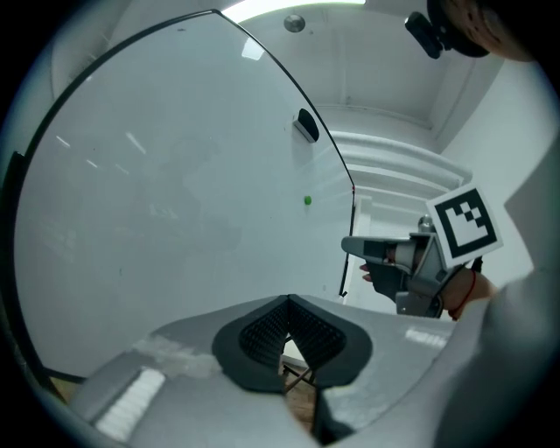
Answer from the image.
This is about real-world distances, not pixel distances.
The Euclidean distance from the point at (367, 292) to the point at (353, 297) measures 14 cm.
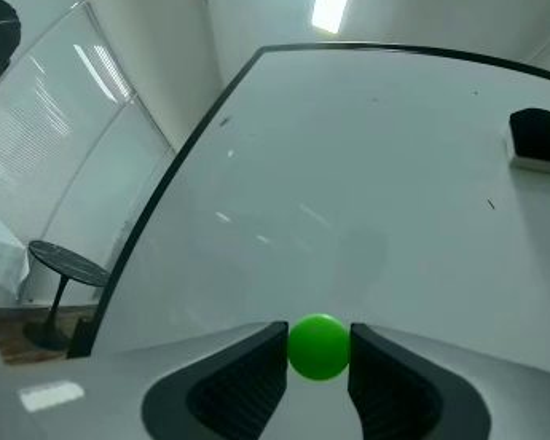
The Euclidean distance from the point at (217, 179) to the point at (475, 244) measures 31 cm.
